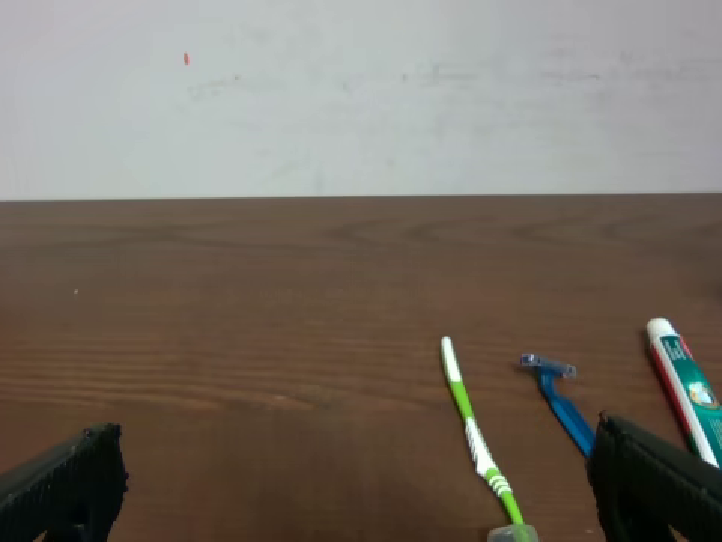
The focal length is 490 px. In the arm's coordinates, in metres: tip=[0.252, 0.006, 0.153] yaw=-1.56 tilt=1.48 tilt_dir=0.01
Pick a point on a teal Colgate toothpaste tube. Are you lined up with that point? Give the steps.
Teal Colgate toothpaste tube: at (715, 441)
Going straight down, the gripper lands: below the image
Offset right in the image ≈ 0.208 m
Offset up in the image ≈ 0.120 m
Image right, in the arm's axes = (cos(yaw), sin(yaw)) = (cos(-1.56), sin(-1.56)) = (0.011, -1.000)
Image up, in the arm's axes = (-sin(yaw), cos(yaw)) = (1.000, 0.011)
Move = offset right × image right + offset up × image up = 0.208 × (0.011, -1.000) + 0.120 × (1.000, 0.011) = (0.122, -0.207) m
New position = tip + move = (0.252, 0.006) + (0.122, -0.207) = (0.374, -0.201) m
Distance to move = √(0.122² + (-0.207)²) = 0.240 m
Lined up (within 0.02 m)? 0.240 ≥ 0.02, so no
